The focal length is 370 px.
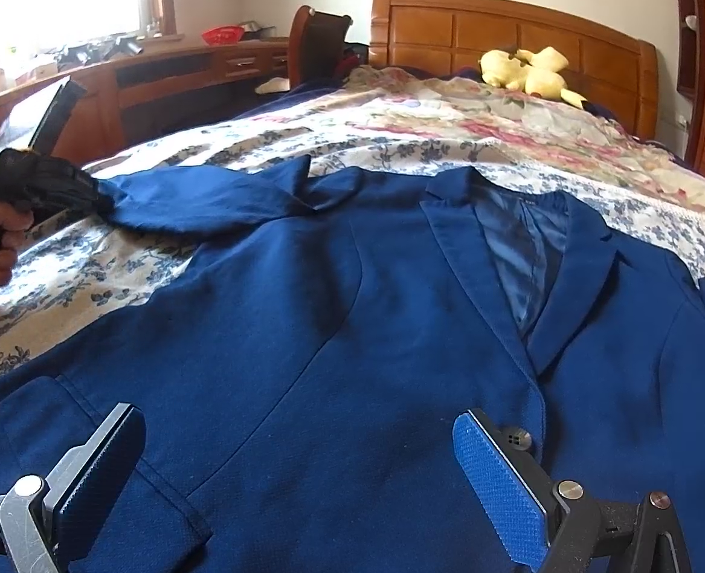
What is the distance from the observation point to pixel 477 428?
0.321 feet

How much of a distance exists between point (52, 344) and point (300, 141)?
52.4cm

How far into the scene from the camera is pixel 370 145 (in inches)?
22.54

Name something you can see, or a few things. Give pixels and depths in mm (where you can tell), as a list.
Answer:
- jacket (339, 353): 185 mm
- bed (702, 214)
- headboard (508, 29): 1311 mm

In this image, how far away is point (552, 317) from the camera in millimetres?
234

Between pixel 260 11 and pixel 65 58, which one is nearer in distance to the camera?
pixel 65 58

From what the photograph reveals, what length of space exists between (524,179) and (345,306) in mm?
422

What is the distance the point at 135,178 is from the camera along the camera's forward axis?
0.41 metres

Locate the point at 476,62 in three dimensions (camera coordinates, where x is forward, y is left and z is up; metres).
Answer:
(1.430, -0.612, 1.027)

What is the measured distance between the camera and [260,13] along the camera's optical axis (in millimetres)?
1735

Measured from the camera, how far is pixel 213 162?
1.587 ft

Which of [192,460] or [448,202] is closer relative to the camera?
[192,460]

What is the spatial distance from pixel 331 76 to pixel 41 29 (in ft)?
4.21

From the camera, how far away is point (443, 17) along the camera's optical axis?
4.599 feet

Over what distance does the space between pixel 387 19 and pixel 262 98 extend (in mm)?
780

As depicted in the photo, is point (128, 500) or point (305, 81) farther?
point (305, 81)

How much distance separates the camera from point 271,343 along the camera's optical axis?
0.601 ft

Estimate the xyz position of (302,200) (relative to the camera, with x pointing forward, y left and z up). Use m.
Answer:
(0.332, 0.044, 0.078)
